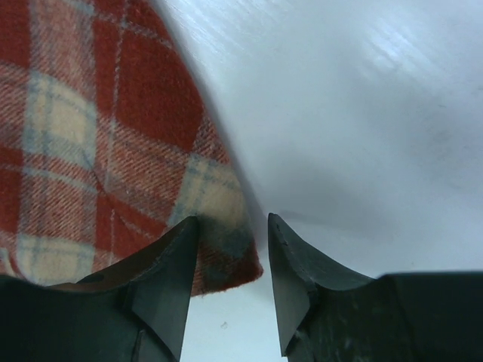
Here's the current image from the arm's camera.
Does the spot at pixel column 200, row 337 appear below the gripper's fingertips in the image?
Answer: yes
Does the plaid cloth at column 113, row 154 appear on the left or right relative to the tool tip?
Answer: left
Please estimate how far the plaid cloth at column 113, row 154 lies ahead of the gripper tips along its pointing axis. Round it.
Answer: 1 in
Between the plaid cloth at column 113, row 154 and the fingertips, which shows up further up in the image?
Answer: the plaid cloth at column 113, row 154
